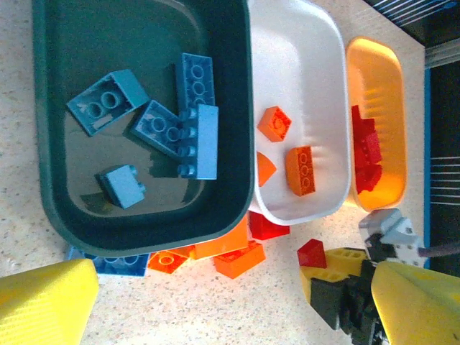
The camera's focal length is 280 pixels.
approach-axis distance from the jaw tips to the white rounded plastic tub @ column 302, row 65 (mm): 346
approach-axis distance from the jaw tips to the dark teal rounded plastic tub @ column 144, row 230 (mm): 122
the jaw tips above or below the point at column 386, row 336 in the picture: above
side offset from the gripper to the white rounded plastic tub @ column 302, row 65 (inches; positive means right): +3.6
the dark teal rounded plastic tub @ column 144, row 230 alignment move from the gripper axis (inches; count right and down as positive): -3.0, +3.2
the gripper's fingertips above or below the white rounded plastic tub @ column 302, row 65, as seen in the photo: below
